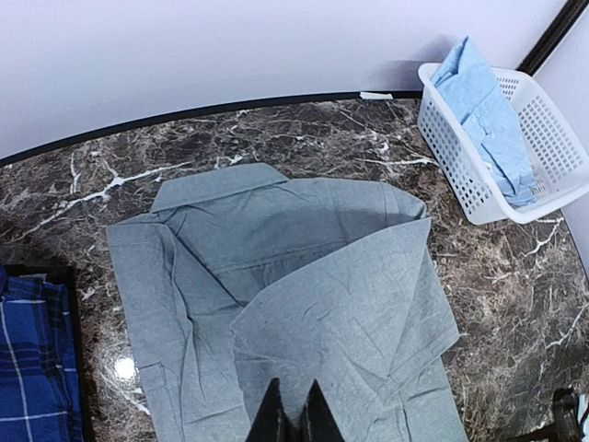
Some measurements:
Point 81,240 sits 0.334 metres from the camera.
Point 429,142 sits 0.449 metres from the camera.
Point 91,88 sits 0.351 metres from the camera.
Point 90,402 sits 0.261 metres from the camera.
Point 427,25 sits 0.394 metres from the camera.
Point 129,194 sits 0.367 metres from the camera.
